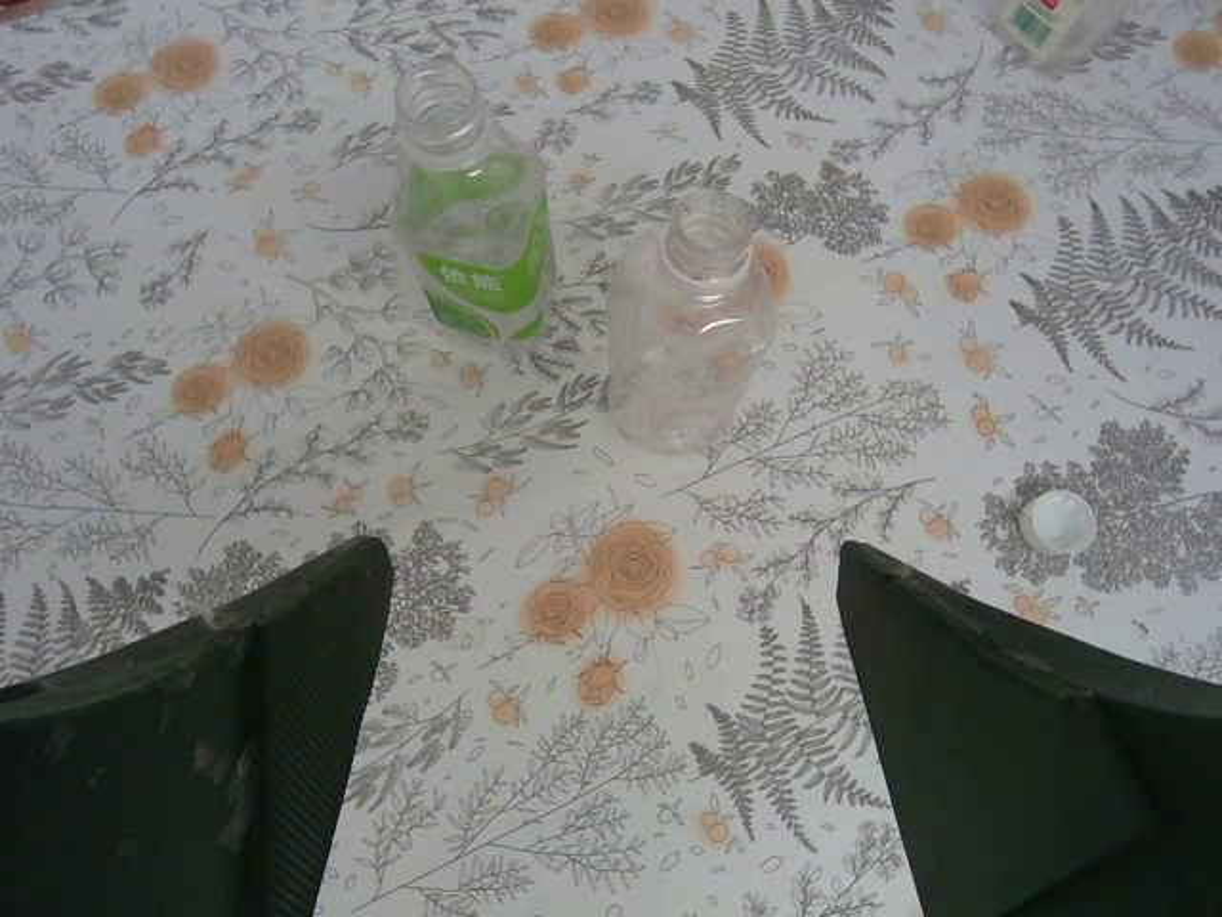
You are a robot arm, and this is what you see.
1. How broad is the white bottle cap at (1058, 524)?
~1.4 in
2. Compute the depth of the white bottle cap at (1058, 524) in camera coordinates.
~14.2 in
